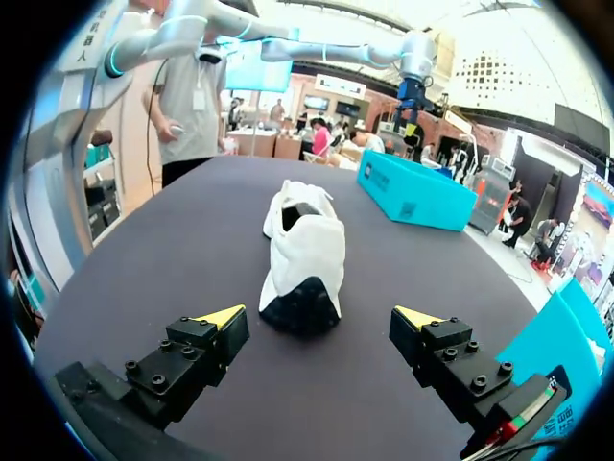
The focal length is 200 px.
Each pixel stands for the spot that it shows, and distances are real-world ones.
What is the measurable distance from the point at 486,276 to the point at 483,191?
3.703 m

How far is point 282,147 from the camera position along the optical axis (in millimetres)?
2847

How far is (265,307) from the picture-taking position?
7.83 inches

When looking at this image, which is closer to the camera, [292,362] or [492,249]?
[292,362]

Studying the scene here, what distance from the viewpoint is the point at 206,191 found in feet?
1.525

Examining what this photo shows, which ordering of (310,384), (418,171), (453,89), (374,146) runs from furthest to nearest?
(453,89)
(374,146)
(418,171)
(310,384)

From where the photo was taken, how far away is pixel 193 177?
0.546 meters

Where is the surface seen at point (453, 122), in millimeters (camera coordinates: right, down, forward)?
(3939, -3369, 4330)

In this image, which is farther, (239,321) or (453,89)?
(453,89)

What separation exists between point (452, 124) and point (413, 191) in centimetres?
626.3

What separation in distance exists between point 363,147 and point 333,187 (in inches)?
59.95

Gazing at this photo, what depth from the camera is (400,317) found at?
92 mm

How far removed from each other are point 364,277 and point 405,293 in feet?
0.229

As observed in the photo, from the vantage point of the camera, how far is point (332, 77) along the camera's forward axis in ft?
15.410

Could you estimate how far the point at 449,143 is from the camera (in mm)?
4642

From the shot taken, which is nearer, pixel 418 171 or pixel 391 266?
pixel 391 266

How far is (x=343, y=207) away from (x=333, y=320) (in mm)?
361

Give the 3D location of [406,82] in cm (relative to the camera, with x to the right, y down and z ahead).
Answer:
(25.8, -46.2, 43.5)

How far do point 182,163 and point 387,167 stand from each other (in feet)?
2.979

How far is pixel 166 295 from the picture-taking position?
0.189 meters

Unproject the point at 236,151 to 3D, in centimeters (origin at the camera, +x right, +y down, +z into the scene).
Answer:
(-103.8, -105.1, 219.7)

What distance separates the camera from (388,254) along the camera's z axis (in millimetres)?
363

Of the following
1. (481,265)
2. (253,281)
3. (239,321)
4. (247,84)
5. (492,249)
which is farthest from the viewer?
(492,249)
